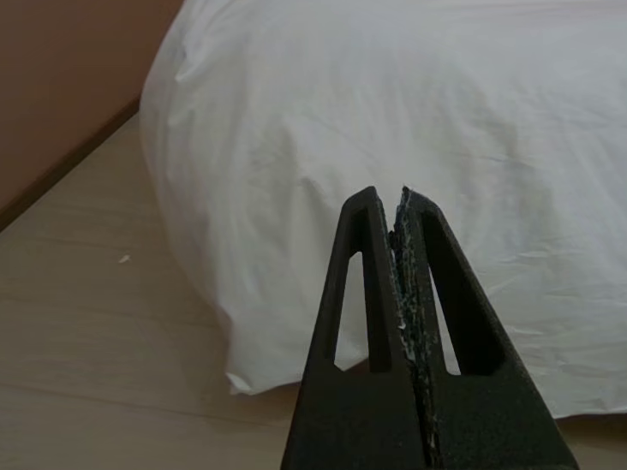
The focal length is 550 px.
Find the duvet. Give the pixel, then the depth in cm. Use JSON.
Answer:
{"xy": [531, 135], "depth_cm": 56.4}

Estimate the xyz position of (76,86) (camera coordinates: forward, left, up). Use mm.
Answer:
(1539, 638, 402)

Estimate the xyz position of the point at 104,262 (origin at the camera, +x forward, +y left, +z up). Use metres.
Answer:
(1.217, 0.445, -0.058)

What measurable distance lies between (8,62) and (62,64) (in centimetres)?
19.6

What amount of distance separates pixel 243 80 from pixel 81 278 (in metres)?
0.72

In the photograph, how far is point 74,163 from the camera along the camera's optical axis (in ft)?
5.12

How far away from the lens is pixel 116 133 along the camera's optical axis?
5.606 ft

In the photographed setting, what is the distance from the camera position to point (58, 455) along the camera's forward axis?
842mm

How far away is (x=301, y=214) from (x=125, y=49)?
1.40 meters

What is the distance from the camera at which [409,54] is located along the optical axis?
59.6 cm

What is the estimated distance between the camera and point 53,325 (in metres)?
1.06

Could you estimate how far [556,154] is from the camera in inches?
22.08

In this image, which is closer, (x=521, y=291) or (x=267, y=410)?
(x=521, y=291)

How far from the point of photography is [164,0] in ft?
6.42

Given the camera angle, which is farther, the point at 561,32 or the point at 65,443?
the point at 65,443

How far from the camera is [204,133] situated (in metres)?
0.66

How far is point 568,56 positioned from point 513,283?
25.2cm
